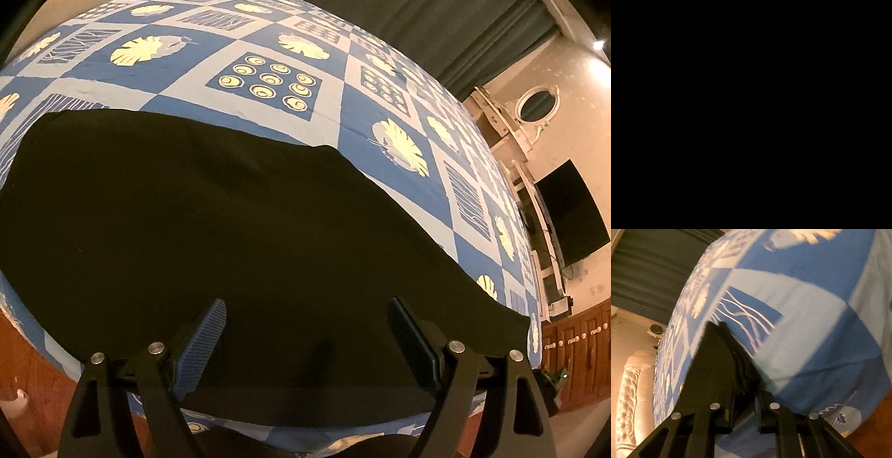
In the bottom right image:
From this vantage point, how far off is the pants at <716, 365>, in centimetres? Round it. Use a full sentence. In this image, the depth of the pants at <716, 365> is roughly 17 centimetres.
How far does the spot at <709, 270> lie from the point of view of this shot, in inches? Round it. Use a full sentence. Looking through the camera, the spot at <709, 270> is about 16 inches away.
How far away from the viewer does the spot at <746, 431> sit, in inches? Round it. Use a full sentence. The depth of the spot at <746, 431> is 4 inches.
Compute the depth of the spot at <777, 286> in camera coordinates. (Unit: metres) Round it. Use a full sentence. The distance from the camera to the spot at <777, 286> is 0.13 metres.
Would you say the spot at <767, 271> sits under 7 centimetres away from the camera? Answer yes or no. No
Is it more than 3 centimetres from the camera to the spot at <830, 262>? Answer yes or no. Yes
